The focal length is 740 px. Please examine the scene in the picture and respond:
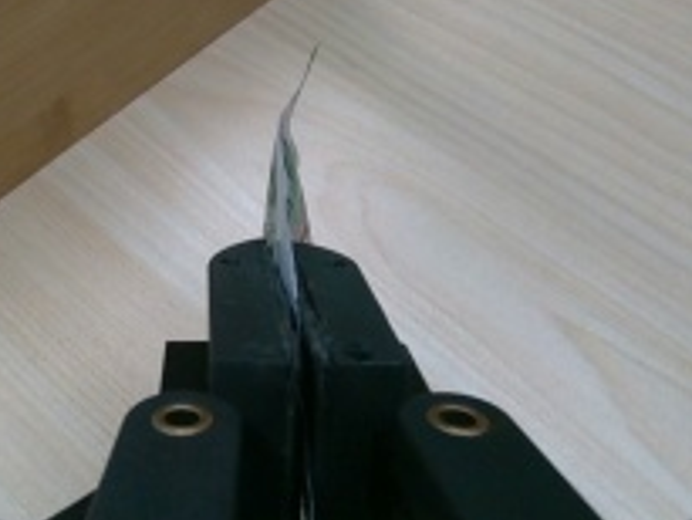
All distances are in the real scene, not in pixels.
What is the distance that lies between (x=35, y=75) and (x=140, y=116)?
0.049 metres

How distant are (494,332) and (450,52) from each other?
114 mm

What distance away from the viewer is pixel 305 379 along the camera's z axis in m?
0.084

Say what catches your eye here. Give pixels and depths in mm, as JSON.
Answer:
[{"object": "box wall", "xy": [55, 69], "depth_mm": 205}]

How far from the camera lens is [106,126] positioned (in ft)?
0.789

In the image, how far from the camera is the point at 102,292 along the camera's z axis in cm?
21.0

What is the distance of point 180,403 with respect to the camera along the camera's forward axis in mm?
72

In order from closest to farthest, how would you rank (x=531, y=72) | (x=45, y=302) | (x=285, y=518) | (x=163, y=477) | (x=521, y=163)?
(x=163, y=477)
(x=285, y=518)
(x=45, y=302)
(x=521, y=163)
(x=531, y=72)

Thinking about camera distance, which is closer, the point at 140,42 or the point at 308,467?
the point at 308,467

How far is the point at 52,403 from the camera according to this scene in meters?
0.191

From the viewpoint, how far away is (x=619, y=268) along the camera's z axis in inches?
9.61

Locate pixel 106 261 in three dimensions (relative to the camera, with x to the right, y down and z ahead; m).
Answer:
(-0.073, 0.001, 0.215)

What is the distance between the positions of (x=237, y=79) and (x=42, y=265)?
9.9 centimetres

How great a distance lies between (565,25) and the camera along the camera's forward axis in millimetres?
299

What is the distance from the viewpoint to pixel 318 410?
78 mm

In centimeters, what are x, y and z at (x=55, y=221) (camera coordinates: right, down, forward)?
(-9.1, -1.2, 21.9)

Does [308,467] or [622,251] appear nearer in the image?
[308,467]

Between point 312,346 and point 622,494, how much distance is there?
6.10 inches
